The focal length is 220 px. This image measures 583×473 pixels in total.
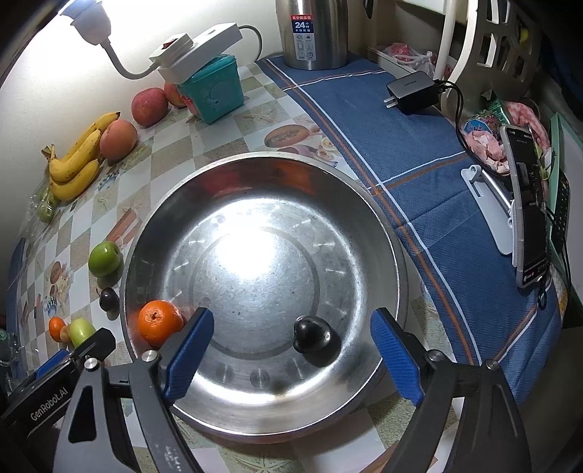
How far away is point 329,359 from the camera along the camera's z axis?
152 mm

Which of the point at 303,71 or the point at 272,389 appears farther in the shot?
the point at 303,71

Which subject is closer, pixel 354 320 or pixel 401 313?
pixel 401 313

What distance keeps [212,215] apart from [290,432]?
0.20m

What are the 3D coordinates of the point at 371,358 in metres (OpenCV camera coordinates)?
(0.054, 0.071, 0.129)

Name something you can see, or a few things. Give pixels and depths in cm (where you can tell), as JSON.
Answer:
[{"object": "kettle", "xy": [310, 32]}, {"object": "teal box", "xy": [213, 89], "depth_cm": 22.3}, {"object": "steel bowl", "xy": [364, 203], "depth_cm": 15.9}, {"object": "dark cherry", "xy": [310, 333], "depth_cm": 14.2}, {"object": "orange", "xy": [159, 320], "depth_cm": 14.5}]

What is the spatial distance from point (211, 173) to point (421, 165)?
0.723 ft

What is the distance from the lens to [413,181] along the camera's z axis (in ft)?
0.65

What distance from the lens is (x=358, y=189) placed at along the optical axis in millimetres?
163

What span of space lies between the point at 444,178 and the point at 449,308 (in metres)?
0.14

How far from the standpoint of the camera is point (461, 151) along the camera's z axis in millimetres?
208

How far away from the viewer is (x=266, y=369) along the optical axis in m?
0.15

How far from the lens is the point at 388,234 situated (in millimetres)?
147

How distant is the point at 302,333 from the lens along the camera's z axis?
14.3cm

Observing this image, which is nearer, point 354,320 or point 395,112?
point 354,320

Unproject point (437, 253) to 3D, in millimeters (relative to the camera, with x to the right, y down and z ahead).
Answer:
(131, 2, 170)

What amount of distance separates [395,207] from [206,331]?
0.18m

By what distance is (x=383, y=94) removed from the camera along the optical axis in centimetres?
25.9
